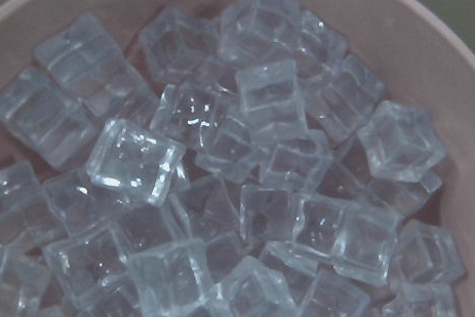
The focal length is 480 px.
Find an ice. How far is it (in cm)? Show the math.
Location: (134, 162)
Edges: (94, 145), (172, 177)
Span in pixels = √((172 − 94)² + (177 − 145)²) = 84 px
True span ≈ 2.9 cm
Distance = focal length × true span ÷ span in pixels = 480 × 2.9 ÷ 84 = 16.6 cm
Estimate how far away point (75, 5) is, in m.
0.15
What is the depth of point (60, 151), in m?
0.17
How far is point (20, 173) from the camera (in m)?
0.16
